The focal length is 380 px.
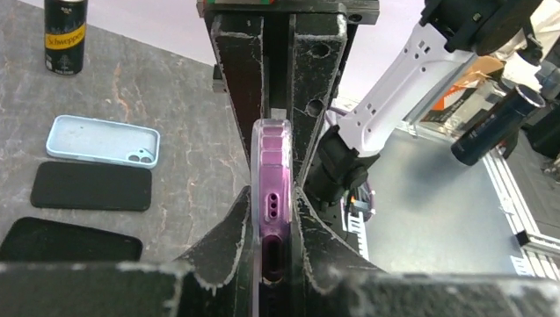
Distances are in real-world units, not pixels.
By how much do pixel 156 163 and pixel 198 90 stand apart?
0.663 ft

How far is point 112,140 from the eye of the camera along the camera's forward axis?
1.895ft

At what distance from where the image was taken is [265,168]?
10.9 cm

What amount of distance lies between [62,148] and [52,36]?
6.98 inches

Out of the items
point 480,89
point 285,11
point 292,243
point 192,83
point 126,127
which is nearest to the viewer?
point 292,243

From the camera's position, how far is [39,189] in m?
0.487

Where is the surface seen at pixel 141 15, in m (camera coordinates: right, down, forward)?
(-0.281, -0.292, 0.757)

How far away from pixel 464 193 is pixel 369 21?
773 millimetres

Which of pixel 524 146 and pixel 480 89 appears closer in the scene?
pixel 480 89

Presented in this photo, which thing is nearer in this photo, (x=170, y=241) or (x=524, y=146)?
(x=170, y=241)

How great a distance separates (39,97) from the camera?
57.9cm

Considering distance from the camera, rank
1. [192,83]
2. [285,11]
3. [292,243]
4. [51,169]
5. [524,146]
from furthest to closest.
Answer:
[524,146] → [192,83] → [51,169] → [285,11] → [292,243]

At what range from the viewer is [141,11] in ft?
2.471

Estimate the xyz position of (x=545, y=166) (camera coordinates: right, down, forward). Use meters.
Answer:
(1.977, 0.058, 2.820)

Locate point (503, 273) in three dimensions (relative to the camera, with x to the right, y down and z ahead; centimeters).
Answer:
(42.3, 21.8, 72.5)

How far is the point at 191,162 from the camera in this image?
0.613 meters

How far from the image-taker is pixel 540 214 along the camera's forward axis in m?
2.375

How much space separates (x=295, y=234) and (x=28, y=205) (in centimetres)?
50.0

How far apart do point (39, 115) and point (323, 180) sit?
1.458ft

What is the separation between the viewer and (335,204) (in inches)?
25.80

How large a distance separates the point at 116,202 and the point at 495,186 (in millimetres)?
824

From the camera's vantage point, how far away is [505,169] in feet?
3.158
